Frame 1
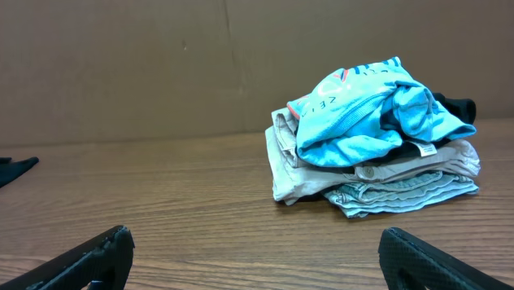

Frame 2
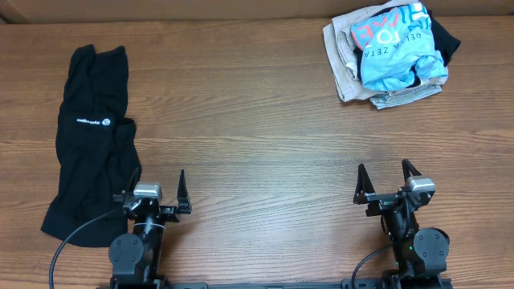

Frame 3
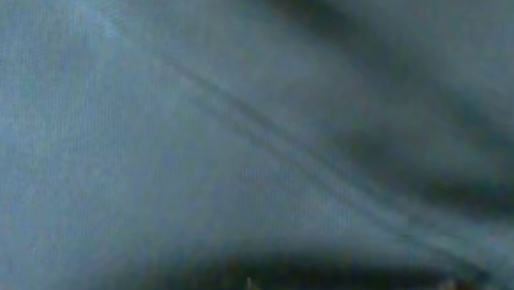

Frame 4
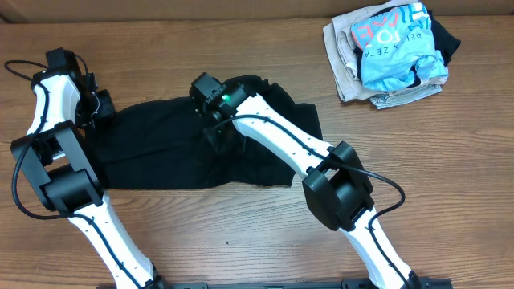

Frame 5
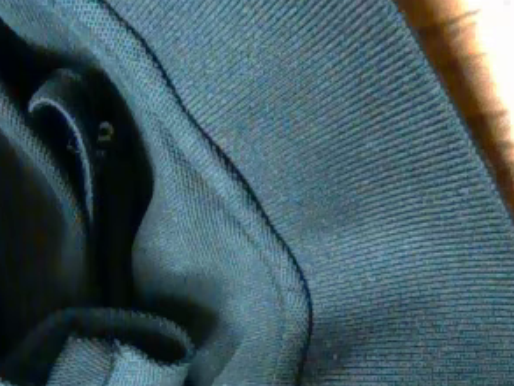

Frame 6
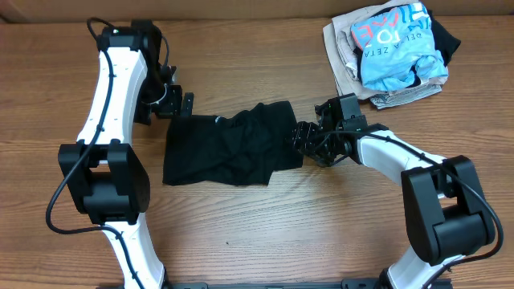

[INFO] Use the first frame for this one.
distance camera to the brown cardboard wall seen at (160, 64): 578 millimetres
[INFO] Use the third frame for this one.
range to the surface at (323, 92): 130 millimetres
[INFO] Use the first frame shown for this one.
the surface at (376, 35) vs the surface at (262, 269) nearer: the surface at (262, 269)
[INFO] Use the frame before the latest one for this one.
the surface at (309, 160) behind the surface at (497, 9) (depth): 24 millimetres
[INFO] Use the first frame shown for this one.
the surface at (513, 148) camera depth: 450 millimetres
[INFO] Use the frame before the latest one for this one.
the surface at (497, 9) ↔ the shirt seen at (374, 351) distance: 65 millimetres
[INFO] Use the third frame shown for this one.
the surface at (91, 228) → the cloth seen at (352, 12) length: 88 millimetres
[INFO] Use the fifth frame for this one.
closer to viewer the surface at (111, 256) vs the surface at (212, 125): the surface at (212, 125)
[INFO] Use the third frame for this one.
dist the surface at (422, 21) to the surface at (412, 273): 62 millimetres
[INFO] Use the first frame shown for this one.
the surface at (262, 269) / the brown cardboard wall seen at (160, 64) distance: 476 millimetres
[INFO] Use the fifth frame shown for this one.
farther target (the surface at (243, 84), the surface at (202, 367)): the surface at (202, 367)
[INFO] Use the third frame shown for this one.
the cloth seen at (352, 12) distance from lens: 122 millimetres
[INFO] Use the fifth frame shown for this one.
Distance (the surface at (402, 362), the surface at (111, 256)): 83 millimetres
